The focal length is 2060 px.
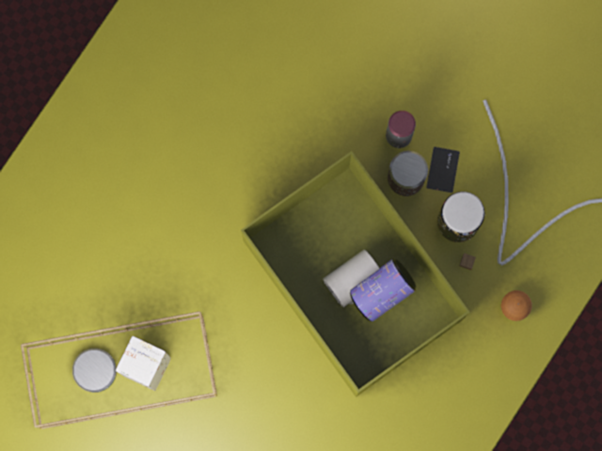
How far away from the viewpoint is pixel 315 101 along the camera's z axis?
13.511 ft

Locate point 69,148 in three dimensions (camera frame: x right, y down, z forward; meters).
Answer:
(-0.461, -0.152, 4.106)

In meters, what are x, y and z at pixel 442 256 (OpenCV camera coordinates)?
(0.280, 0.060, 4.077)

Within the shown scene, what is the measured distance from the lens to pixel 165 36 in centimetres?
413.6

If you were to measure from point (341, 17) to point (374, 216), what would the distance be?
0.409 metres

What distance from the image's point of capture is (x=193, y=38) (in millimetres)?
4136

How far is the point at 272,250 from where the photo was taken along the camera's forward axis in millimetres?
4075

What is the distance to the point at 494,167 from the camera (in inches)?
161.41

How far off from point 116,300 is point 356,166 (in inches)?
21.38

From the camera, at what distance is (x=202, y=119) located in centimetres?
411.3

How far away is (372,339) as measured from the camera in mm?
4052

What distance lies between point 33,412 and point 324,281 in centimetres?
61.5

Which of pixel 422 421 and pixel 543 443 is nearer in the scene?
pixel 422 421

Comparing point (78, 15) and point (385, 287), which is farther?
point (78, 15)

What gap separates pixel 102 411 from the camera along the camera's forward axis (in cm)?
403.7

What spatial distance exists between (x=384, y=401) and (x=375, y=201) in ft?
1.290

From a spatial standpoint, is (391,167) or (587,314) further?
(587,314)
